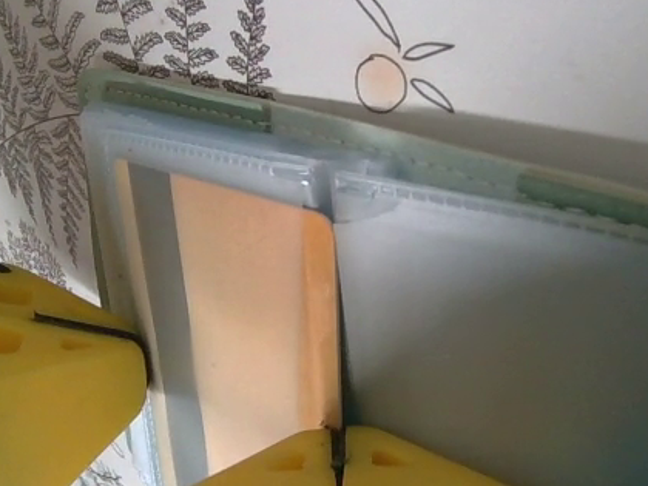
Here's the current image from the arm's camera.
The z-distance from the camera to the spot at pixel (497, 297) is 7.1 cm.
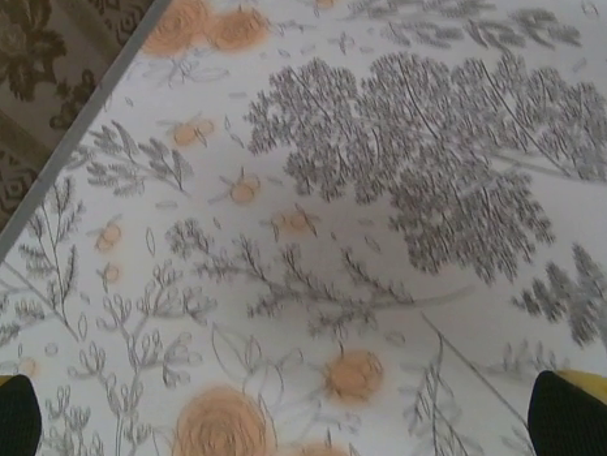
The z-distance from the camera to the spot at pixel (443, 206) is 20.9 cm.
